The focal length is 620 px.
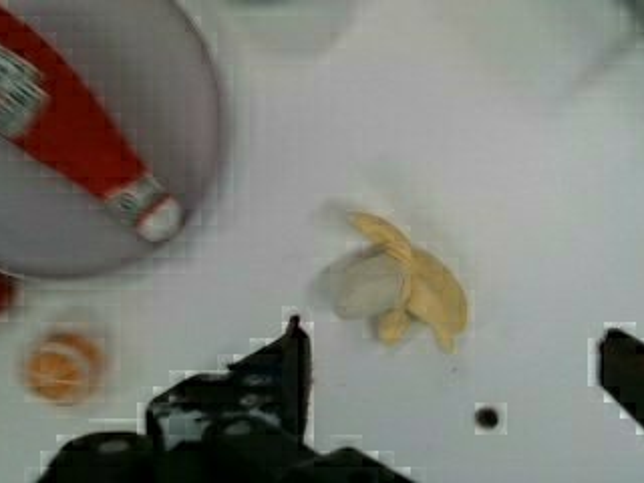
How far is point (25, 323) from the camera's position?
49.8 centimetres

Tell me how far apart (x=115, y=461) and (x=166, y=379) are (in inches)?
16.38

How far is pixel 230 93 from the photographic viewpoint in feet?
1.645

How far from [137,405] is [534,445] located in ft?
1.014

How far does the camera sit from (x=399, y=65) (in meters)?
0.509

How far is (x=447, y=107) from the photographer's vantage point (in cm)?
50.5

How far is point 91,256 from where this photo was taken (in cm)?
47.9

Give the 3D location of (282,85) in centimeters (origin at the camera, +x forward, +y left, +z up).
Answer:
(50.7, 3.2, 12.7)

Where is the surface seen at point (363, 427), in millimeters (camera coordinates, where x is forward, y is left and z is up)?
(486, -32, -145)

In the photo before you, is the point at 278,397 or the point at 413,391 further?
the point at 413,391

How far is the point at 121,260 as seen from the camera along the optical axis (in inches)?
18.99

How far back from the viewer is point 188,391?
122mm

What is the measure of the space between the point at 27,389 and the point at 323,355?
0.767 ft

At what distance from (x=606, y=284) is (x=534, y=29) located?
21.7 cm

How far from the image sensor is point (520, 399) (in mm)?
482

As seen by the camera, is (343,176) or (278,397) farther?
(343,176)

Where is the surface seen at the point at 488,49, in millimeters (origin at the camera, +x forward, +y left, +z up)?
(510, -137, 159)

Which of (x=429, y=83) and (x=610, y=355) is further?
(x=429, y=83)

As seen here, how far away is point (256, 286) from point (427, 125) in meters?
0.191

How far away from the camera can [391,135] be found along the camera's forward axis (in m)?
0.504

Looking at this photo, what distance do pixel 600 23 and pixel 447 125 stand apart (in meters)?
0.155
